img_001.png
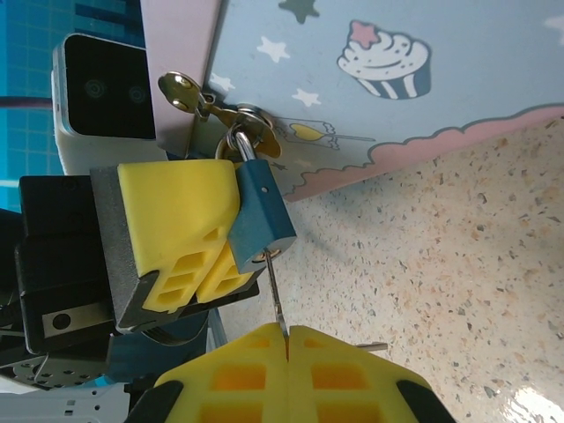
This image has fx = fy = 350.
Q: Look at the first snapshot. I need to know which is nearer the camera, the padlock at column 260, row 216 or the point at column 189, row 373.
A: The point at column 189, row 373 is nearer the lens.
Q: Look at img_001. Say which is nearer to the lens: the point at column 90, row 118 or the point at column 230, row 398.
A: Pretty sure it's the point at column 230, row 398.
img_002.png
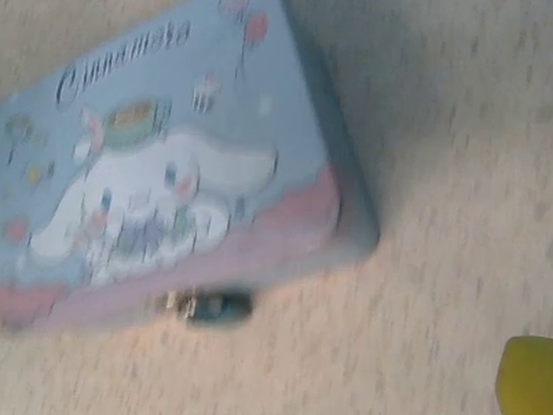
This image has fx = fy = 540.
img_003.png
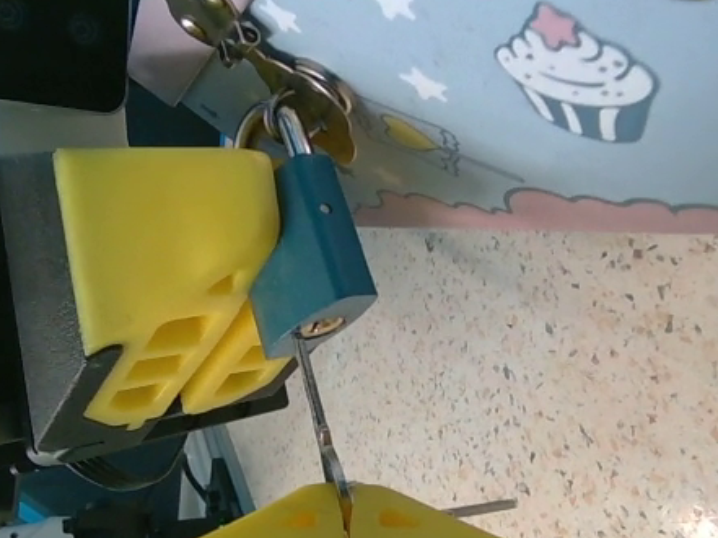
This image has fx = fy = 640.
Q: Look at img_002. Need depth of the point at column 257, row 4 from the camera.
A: The point at column 257, row 4 sits about 8.9 inches away.
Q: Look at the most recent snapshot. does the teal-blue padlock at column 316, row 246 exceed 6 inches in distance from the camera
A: no
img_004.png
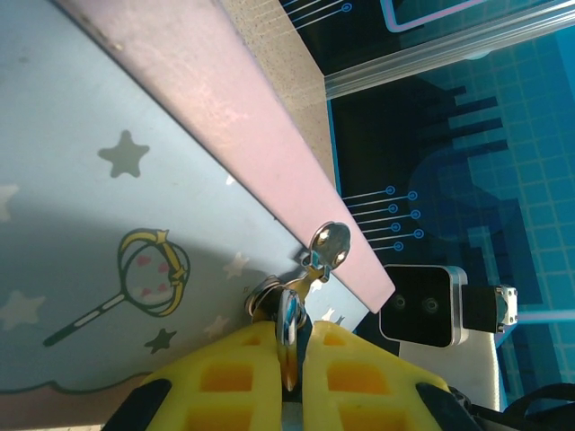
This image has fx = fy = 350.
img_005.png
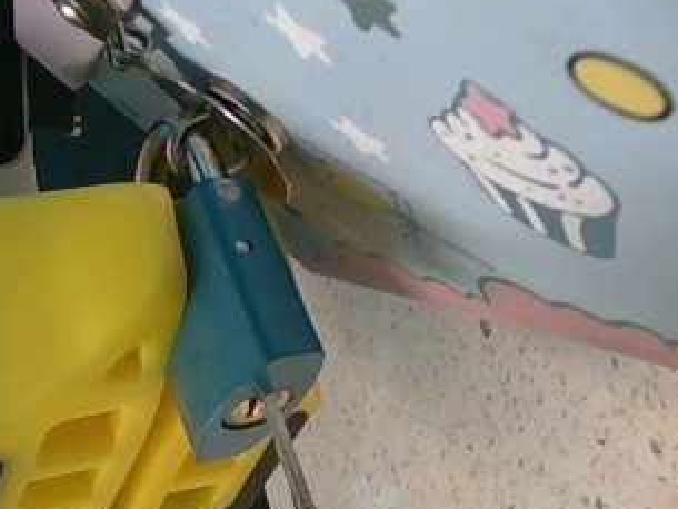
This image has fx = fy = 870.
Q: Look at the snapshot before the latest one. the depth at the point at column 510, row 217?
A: It's 23.0 inches away.
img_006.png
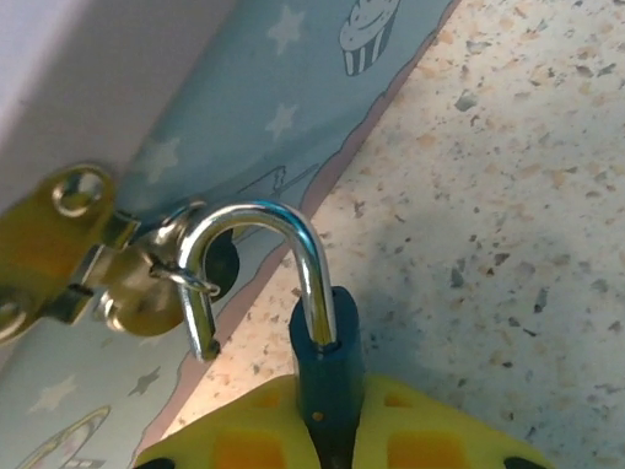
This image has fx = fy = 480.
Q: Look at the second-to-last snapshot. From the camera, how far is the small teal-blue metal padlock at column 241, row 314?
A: Depth: 3.9 inches.
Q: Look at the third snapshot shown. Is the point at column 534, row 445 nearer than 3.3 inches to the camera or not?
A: no
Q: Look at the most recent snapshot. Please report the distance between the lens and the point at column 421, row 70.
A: It's roughly 4.1 inches from the lens.
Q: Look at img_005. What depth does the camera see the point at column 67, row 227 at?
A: Its depth is about 4.1 inches.
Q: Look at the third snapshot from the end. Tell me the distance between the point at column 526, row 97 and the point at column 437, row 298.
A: ~23.8 inches
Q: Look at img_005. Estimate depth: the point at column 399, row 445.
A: Around 12.9 inches.
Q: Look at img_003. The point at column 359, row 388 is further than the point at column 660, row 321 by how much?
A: 6.7 inches, approximately.
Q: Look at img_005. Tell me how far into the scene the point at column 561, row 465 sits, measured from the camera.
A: Roughly 8.9 inches.
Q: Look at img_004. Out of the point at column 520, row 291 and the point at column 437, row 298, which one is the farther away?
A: The farther one is the point at column 520, row 291.
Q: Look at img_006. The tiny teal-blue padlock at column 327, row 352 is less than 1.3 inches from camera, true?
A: no
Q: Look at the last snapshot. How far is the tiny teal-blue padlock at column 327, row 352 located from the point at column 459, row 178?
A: Estimated: 1.9 inches.
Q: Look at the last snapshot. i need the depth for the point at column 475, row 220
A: Roughly 3.8 inches.
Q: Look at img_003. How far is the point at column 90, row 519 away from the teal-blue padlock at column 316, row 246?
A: That's roughly 19.2 inches.
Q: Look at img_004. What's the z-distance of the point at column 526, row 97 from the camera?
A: The point at column 526, row 97 sits about 24.0 inches away.
